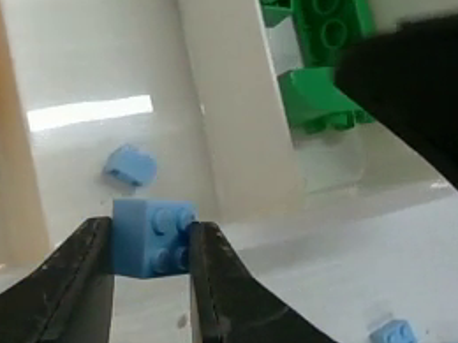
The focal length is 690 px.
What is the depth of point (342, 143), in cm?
31.8
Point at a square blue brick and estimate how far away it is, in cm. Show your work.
Position in the image: (132, 167)
Endpoints: (109, 155), (153, 177)
Size in pixels = sqrt((153 - 109)**2 + (177 - 155)**2) = 49 px
Actual size ~ 1.9 cm
Depth = focal length * actual size / size in pixels = 690 * 1.9 / 49 = 26.8 cm
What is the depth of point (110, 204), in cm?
27.5
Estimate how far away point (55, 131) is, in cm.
27.2
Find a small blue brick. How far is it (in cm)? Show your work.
Position in the image: (152, 229)
Endpoints: (151, 276), (155, 200)
Size in pixels = sqrt((155 - 151)**2 + (276 - 200)**2) = 76 px
Actual size ~ 1.6 cm
Depth = focal length * actual size / size in pixels = 690 * 1.6 / 76 = 14.5 cm
